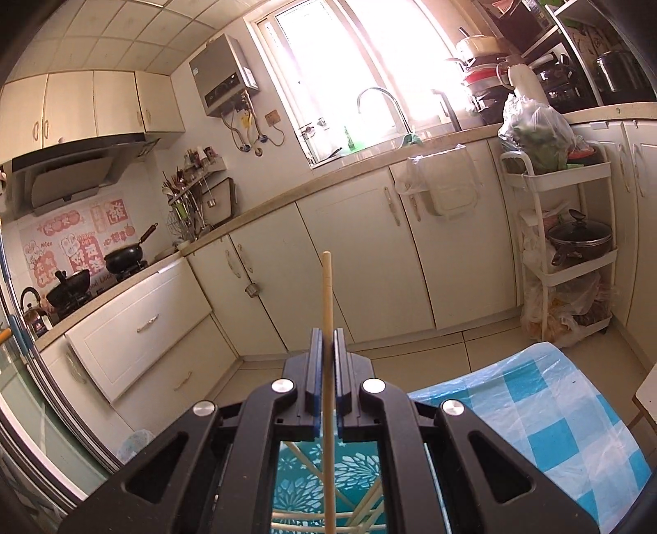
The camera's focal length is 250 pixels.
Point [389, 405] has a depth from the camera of 7.1 centimetres.
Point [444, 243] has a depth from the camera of 81.8 centimetres.
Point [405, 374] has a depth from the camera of 90.5 centimetres.
